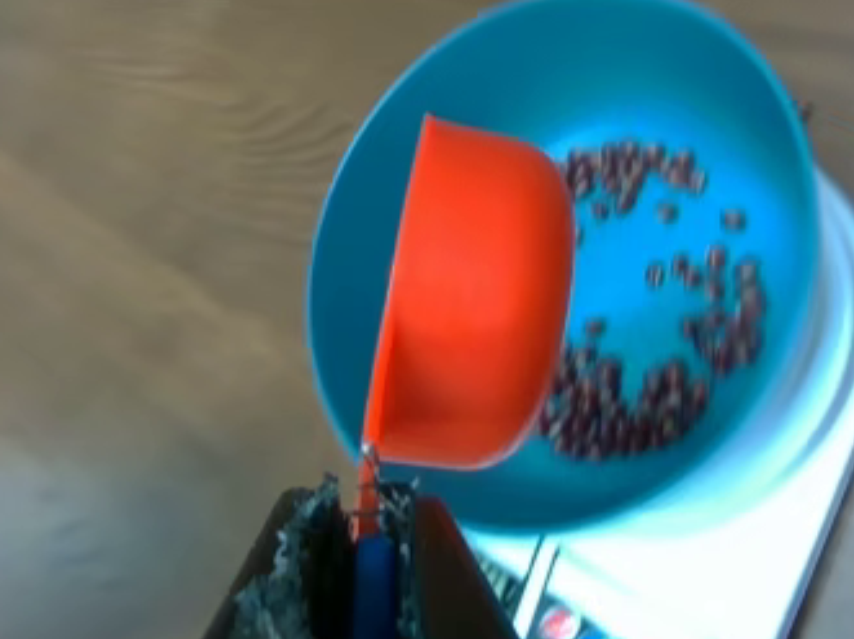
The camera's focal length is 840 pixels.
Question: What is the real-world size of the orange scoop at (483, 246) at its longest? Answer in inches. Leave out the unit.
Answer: 2.3

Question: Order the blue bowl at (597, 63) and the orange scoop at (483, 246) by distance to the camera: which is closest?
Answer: orange scoop

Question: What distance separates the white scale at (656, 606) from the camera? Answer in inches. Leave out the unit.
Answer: 10.5

